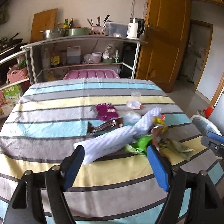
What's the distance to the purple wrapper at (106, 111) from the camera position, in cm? 21.9 cm.
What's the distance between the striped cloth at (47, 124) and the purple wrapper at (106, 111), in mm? 144 mm.
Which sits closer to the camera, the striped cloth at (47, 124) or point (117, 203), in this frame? Point (117, 203).
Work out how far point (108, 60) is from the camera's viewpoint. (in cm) 115.7 cm.
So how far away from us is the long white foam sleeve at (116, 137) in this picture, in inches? 6.9 in.
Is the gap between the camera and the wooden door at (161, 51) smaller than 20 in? No.
